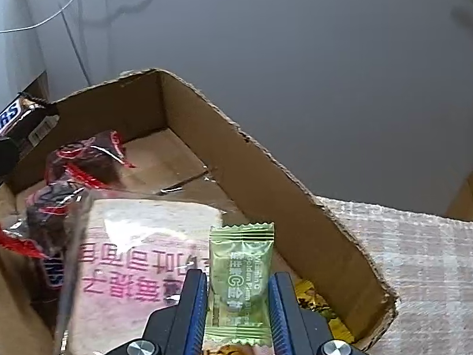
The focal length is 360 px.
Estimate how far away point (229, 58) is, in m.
0.59
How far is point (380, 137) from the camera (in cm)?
63.8
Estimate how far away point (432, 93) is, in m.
0.54
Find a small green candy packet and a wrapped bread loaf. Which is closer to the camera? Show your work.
Small green candy packet: pixel (239, 283), depth: about 12.2 cm
Wrapped bread loaf: pixel (139, 265), depth: about 16.4 cm
Depths: 12.2 < 16.4
Answer: small green candy packet
